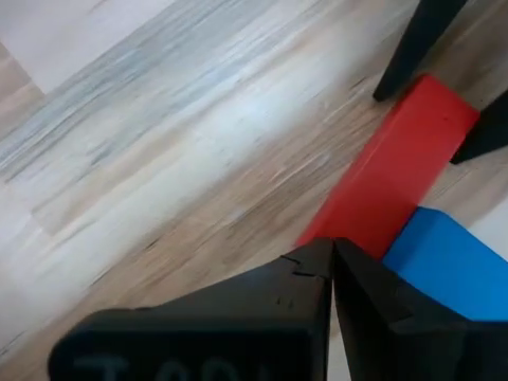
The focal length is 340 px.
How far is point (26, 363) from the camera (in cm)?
11.9
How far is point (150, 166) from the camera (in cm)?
12.0
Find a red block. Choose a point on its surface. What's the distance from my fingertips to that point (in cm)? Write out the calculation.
Where the fingertips would meet: at (331, 254), depth ≈ 11.0 cm
Red block: at (375, 197), depth ≈ 11.4 cm
Forward = object depth - fingertip depth = 11.4 - 11.0 = 0.4 cm
Right of the fingertips ≈ 1.5 cm
Down from the fingertips ≈ -1.8 cm
Straight-line distance = sqrt(forward^2 + right^2 + down^2) = sqrt(0.4^2 + 1.5^2 + (-1.8)^2) = 2.4 cm
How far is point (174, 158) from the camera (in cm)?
12.1
